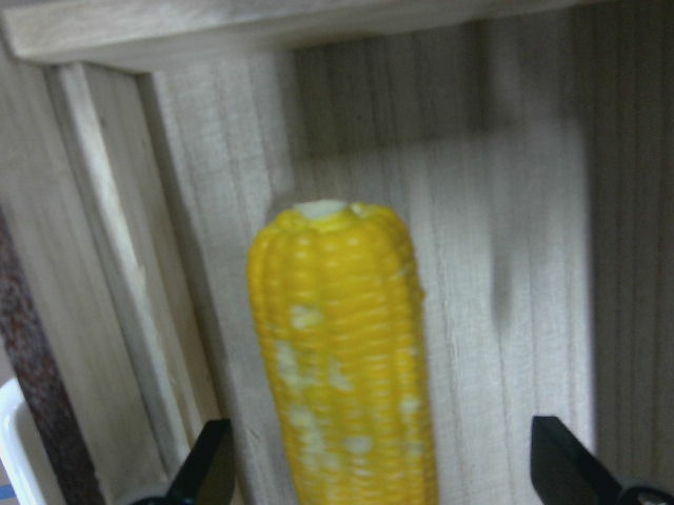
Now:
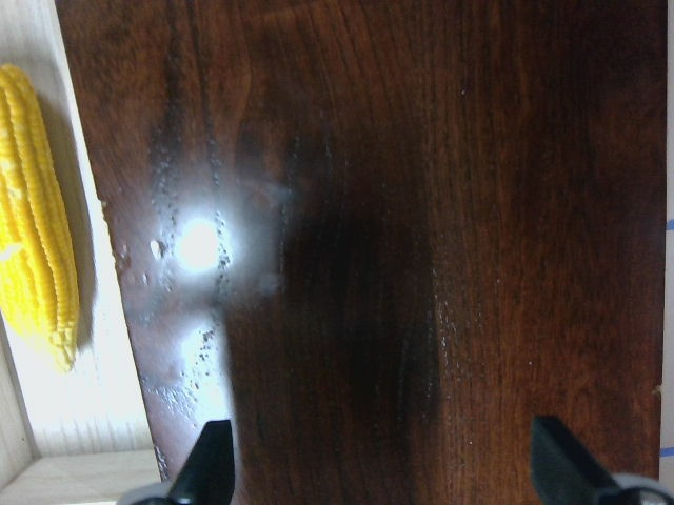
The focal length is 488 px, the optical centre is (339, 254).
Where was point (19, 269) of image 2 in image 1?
out of view
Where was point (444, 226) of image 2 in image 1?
out of view
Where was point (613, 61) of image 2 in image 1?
out of view
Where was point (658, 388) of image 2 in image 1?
out of view
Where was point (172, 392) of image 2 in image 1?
out of view
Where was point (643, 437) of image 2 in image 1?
out of view
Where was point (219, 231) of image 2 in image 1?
out of view
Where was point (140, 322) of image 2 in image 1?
out of view
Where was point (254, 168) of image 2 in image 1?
out of view
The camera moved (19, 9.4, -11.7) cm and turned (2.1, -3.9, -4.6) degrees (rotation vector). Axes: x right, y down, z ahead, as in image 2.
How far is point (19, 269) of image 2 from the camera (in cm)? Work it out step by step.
Match in image 1: out of view, so can't triangulate
Depth by eye ≈ 25.7 cm
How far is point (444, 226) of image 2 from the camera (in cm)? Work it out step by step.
Match in image 1: out of view, so can't triangulate
Depth by eye ≈ 22.2 cm
